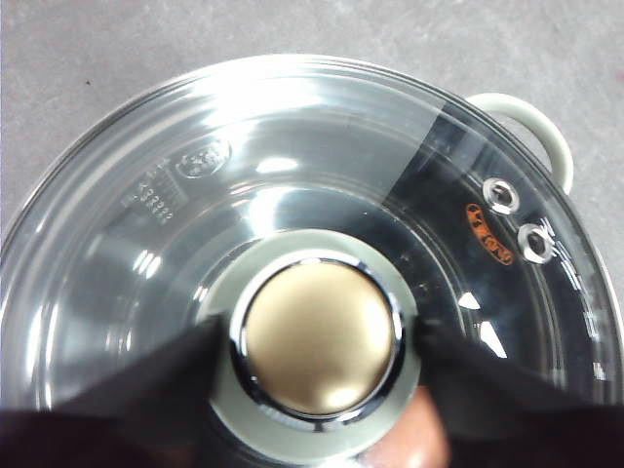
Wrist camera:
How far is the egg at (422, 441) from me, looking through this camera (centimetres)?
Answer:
15.4 centimetres
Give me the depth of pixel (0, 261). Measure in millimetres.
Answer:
163 millimetres
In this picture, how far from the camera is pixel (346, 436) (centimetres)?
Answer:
12.6 centimetres
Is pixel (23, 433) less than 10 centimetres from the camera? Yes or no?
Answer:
Yes
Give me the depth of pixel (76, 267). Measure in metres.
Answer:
0.179 metres
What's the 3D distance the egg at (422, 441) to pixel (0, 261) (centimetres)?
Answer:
16.5 centimetres
